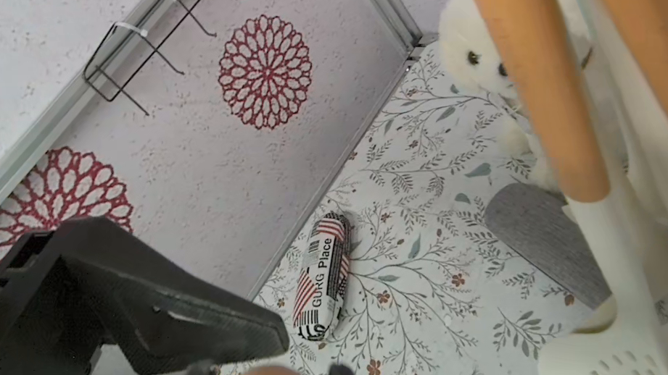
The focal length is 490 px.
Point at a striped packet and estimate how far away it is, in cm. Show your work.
Pixel: (324, 277)
Endpoints: (310, 340), (337, 213)
Apparent size = sqrt((337 - 310)^2 + (340 - 213)^2) = 130 px
True size ≈ 15.8 cm
Distance from the camera = focal length * true size / apparent size = 490 * 15.8 / 130 = 59.6 cm
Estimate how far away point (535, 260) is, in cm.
46.2
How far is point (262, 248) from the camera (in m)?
0.817
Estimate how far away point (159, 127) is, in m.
0.702
